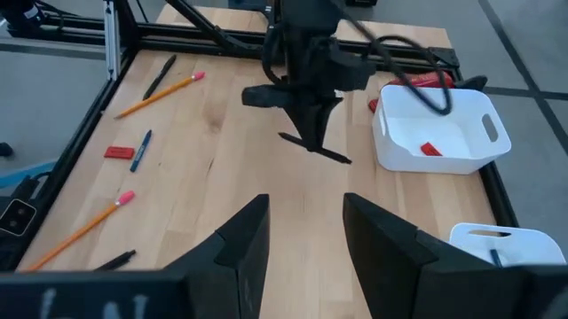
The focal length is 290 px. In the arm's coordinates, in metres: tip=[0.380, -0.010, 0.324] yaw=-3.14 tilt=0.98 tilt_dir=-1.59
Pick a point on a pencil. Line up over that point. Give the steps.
Pencil: at (127, 196)
Spot straight below the gripper: (283, 318)
Error right in the picture ≈ -0.252 m
Error up in the picture ≈ 0.168 m
Picture right, in the arm's axes = (cos(yaw), sin(yaw)) = (cos(-3.14), sin(-3.14)) = (-1.000, -0.002)
Picture up, in the arm's axes = (-sin(yaw), cos(yaw)) = (0.002, -1.000)
Move = error right * picture right + error up * picture up = -0.252 * (-1.000, -0.002) + 0.168 * (0.002, -1.000) = (0.252, -0.167) m
New position = tip + move = (0.380, -0.010) + (0.252, -0.167) = (0.632, -0.177) m
Length of the move = sqrt(0.252^2 + (-0.167)^2) = 0.302 m
Lined up before moving (within 0.02 m)? 0.302 >= 0.02, so no
